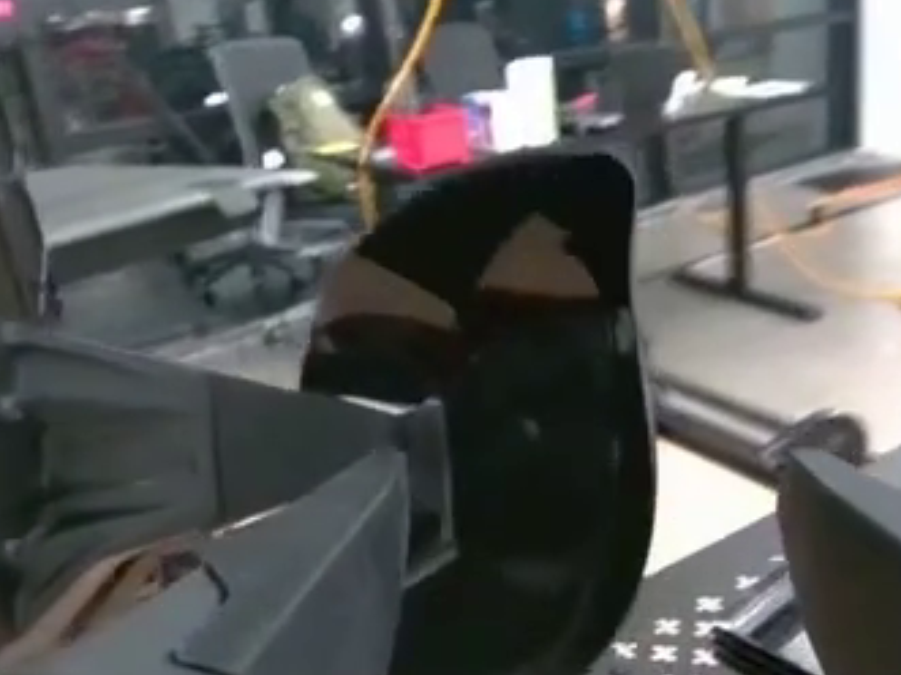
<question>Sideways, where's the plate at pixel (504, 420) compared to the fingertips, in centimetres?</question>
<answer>Looks like 1.4 cm left.</answer>
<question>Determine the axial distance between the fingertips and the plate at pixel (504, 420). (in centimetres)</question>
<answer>Approximately 4.2 cm.</answer>
